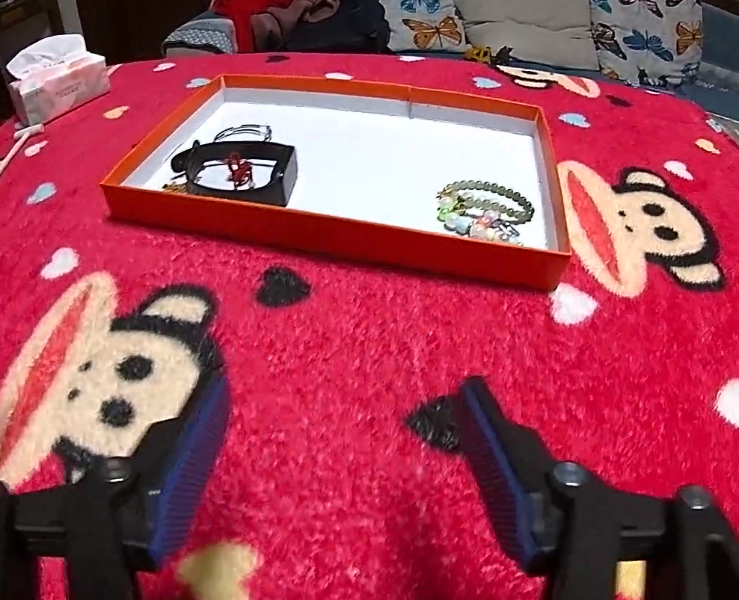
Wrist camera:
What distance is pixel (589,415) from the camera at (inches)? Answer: 7.7 inches
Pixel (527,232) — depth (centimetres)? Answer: 28.3 centimetres
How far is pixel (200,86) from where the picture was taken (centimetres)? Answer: 46.0 centimetres
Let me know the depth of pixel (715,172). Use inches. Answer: 13.5 inches
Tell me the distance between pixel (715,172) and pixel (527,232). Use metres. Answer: 0.256 metres
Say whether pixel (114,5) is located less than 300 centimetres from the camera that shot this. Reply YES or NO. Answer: YES
